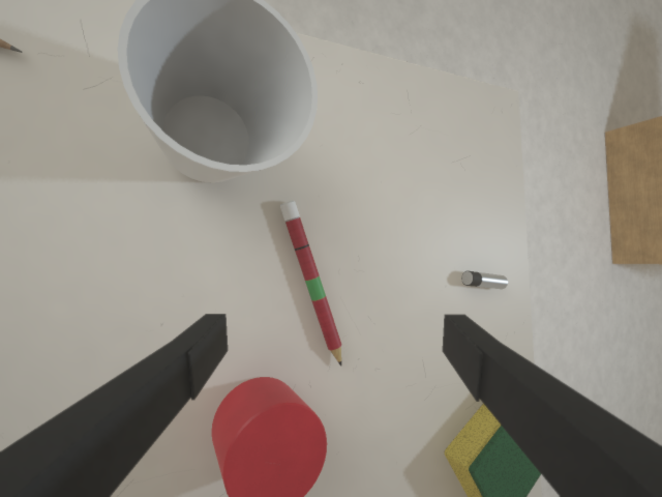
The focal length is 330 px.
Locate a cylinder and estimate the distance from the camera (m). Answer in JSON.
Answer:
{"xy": [268, 441], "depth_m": 0.185}

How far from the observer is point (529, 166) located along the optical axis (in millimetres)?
1523

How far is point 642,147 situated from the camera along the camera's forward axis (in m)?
1.692

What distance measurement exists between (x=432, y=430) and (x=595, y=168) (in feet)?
6.802

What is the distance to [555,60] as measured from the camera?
1.645 metres

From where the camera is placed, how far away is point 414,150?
0.991 feet

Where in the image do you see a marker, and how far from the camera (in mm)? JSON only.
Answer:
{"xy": [311, 279], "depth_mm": 241}

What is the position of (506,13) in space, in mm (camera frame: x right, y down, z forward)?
(782, -1044, 1481)

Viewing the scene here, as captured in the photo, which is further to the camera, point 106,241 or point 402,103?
point 402,103

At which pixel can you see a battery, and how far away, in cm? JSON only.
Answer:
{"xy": [484, 280], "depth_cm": 31.8}

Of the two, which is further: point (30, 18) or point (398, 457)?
point (398, 457)

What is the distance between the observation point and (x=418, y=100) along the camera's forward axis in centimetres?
30.6

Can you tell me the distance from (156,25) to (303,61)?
0.066 m

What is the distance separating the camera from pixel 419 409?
29.6 cm

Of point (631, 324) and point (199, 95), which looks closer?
point (199, 95)

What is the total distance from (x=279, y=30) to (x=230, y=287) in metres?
0.153

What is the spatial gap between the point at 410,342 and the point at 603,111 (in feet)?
7.455

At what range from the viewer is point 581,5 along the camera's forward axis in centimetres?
176.9

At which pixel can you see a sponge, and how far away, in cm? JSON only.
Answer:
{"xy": [489, 460], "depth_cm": 28.5}

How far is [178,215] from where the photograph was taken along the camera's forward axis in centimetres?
21.2

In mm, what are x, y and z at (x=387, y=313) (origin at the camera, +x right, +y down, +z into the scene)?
(48, 55, 283)
